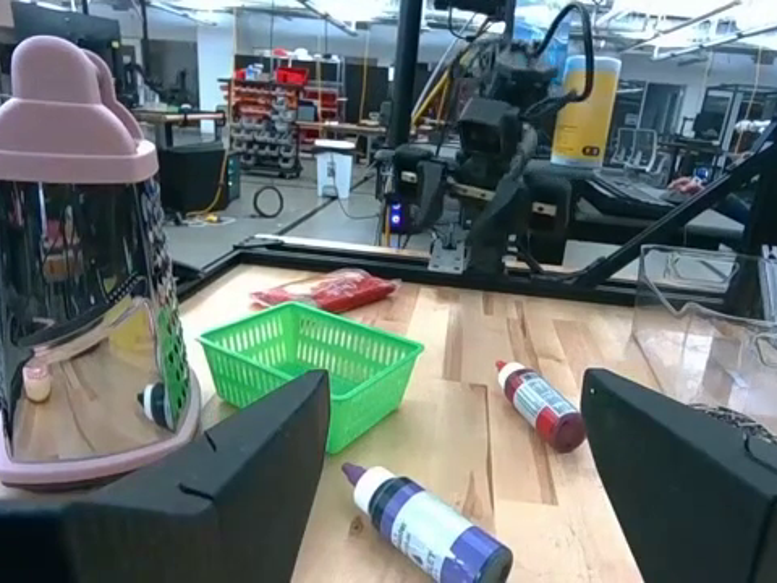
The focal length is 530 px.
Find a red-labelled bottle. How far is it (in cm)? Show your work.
Pixel: (543, 405)
Opposite edges: (524, 417), (553, 388)
Apparent size = sqrt((553 - 524)^2 + (417 - 388)^2) = 41 px
Actual size ≈ 3.2 cm
Distance = focal length * actual size / apparent size = 530 * 3.2 / 41 = 41.4 cm
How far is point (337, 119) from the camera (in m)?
4.75
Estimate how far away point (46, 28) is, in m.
3.44
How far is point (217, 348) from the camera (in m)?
0.38
